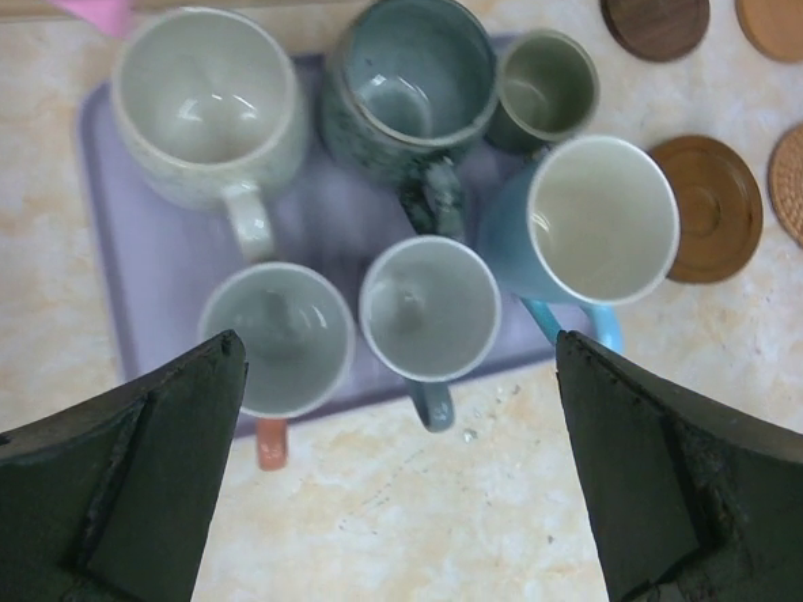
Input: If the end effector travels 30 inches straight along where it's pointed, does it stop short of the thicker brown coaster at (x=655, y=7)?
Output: no
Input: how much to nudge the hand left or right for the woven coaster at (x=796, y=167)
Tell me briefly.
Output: About 12.1 inches right.
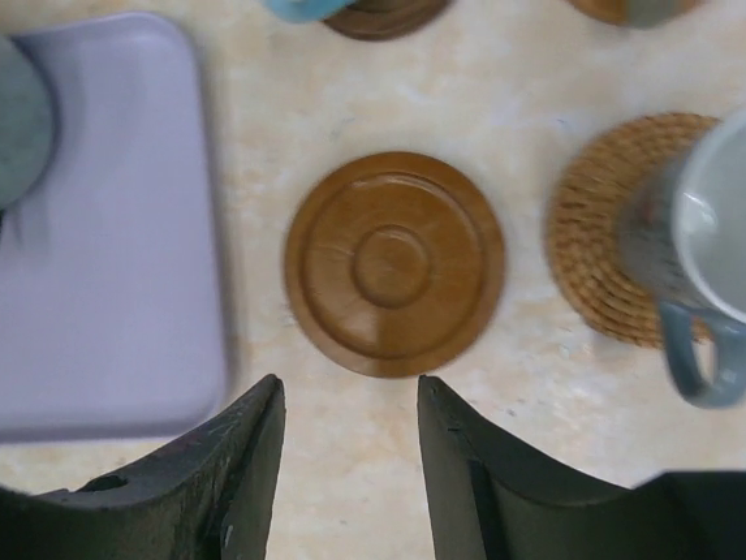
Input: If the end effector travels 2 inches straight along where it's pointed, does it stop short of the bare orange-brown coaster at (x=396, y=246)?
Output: yes
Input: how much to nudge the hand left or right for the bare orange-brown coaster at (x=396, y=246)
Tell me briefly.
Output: About 0.8 inches right.
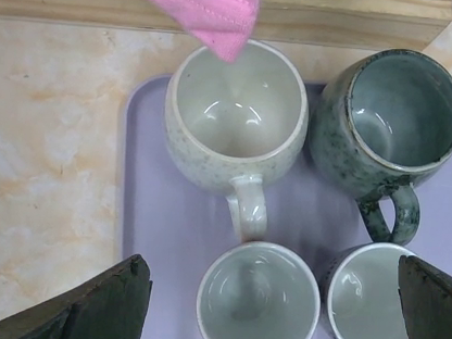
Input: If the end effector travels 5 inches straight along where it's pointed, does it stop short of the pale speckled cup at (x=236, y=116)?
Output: yes
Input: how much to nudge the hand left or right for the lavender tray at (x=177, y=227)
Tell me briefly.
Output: About 2.8 inches left.
